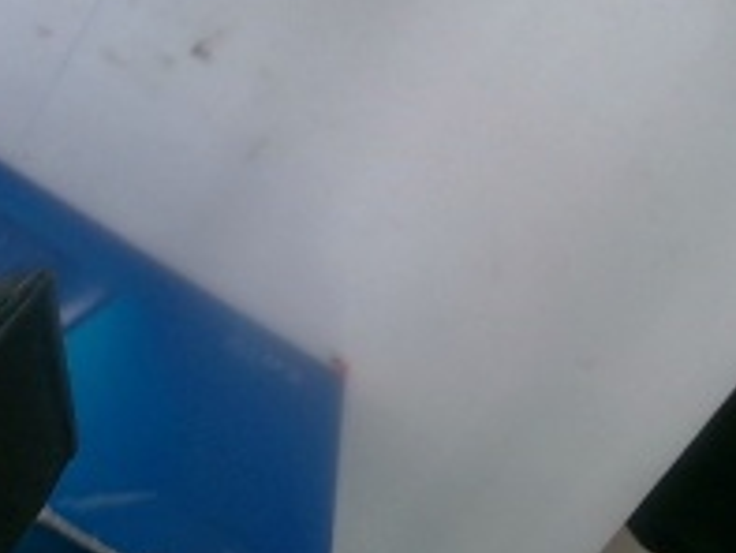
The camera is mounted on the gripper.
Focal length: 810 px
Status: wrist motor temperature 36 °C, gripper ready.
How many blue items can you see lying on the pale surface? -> One
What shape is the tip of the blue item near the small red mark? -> An angular, pointed corner
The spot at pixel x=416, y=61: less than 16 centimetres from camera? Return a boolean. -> false
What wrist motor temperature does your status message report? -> The wrist motor temperature is reported as 36 °C.
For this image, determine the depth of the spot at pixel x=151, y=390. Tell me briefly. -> Estimated at 23.5 centimetres.
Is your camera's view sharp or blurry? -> Blurry and low in detail
